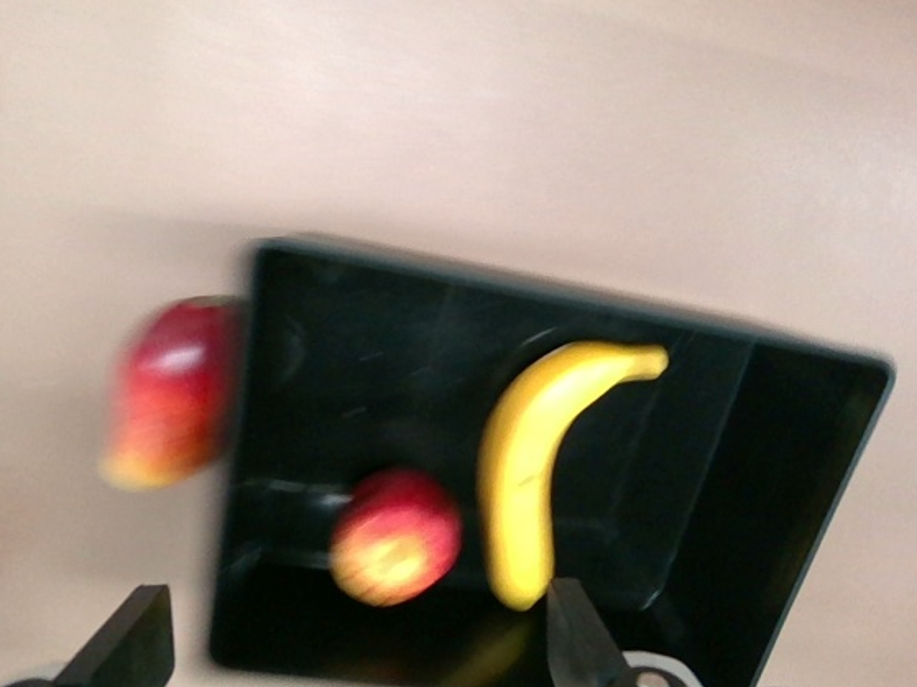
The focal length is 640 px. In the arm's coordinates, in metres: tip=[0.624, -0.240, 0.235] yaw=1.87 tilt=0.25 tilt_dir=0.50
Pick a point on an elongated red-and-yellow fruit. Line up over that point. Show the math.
Elongated red-and-yellow fruit: at (171, 390)
Spot straight below the gripper: (366, 330)
Gap right in the picture ≈ -0.103 m
Gap up in the picture ≈ -0.012 m
Picture right, in the arm's axes = (cos(yaw), sin(yaw)) = (cos(1.87), sin(1.87)) = (-0.295, 0.956)
Picture up, in the arm's axes = (-sin(yaw), cos(yaw)) = (-0.956, -0.295)
Move = gap right × picture right + gap up × picture up = -0.103 × (-0.295, 0.956) + (-0.012) × (-0.956, -0.295) = (0.042, -0.095) m
Target = tip + move = (0.624, -0.240) + (0.042, -0.095) = (0.666, -0.335) m
Length of the move = √(0.042² + (-0.095)²) = 0.104 m
Lined up to begin with (within 0.02 m)? 0.104 ≥ 0.02, so no
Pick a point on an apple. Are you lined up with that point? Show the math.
Apple: at (395, 536)
Spot straight below the gripper: (366, 330)
Gap right in the picture ≈ 0.012 m
Gap up in the picture ≈ -0.109 m
Picture right, in the arm's axes = (cos(yaw), sin(yaw)) = (cos(1.87), sin(1.87)) = (-0.295, 0.956)
Picture up, in the arm's axes = (-sin(yaw), cos(yaw)) = (-0.956, -0.295)
Move = gap right × picture right + gap up × picture up = 0.012 × (-0.295, 0.956) + (-0.109) × (-0.956, -0.295) = (0.101, 0.044) m
Target = tip + move = (0.624, -0.240) + (0.101, 0.044) = (0.725, -0.196) m
Length of the move = √(0.101² + 0.044²) = 0.110 m
Lined up (within 0.02 m)? 0.110 ≥ 0.02, so no
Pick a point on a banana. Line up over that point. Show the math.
Banana: at (538, 456)
Spot straight below the gripper: (366, 330)
Gap right in the picture ≈ 0.098 m
Gap up in the picture ≈ -0.068 m
Picture right, in the arm's axes = (cos(yaw), sin(yaw)) = (cos(1.87), sin(1.87)) = (-0.295, 0.956)
Picture up, in the arm's axes = (-sin(yaw), cos(yaw)) = (-0.956, -0.295)
Move = gap right × picture right + gap up × picture up = 0.098 × (-0.295, 0.956) + (-0.068) × (-0.956, -0.295) = (0.036, 0.114) m
Target = tip + move = (0.624, -0.240) + (0.036, 0.114) = (0.660, -0.126) m
Length of the move = √(0.036² + 0.114²) = 0.120 m
Lined up to begin with (within 0.02 m)? 0.120 ≥ 0.02, so no
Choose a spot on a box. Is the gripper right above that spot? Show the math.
Box: at (794, 449)
Spot straight below the gripper: (366, 330)
Gap right in the picture ≈ 0.244 m
Gap up in the picture ≈ -0.062 m
Picture right, in the arm's axes = (cos(yaw), sin(yaw)) = (cos(1.87), sin(1.87)) = (-0.295, 0.956)
Picture up, in the arm's axes = (-sin(yaw), cos(yaw)) = (-0.956, -0.295)
Move = gap right × picture right + gap up × picture up = 0.244 × (-0.295, 0.956) + (-0.062) × (-0.956, -0.295) = (-0.013, 0.252) m
Target = tip + move = (0.624, -0.240) + (-0.013, 0.252) = (0.611, 0.012) m
Length of the move = √((-0.013)² + 0.252²) = 0.252 m
Lined up (within 0.02 m)? 0.252 ≥ 0.02, so no
